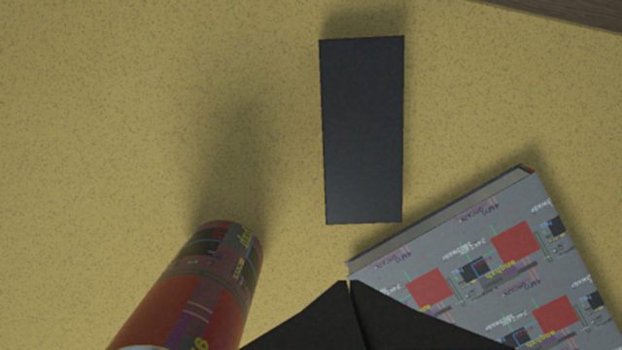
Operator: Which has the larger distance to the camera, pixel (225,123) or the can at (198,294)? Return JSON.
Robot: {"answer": "pixel (225,123)"}
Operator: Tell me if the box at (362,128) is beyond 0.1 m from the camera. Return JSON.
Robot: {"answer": true}
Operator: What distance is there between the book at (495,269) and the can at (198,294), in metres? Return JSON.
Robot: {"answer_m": 0.181}
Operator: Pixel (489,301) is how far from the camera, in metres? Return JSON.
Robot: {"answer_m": 0.265}
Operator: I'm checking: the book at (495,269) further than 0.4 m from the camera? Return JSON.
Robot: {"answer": false}
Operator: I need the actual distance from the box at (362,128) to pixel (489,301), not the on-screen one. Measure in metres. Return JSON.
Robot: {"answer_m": 0.141}
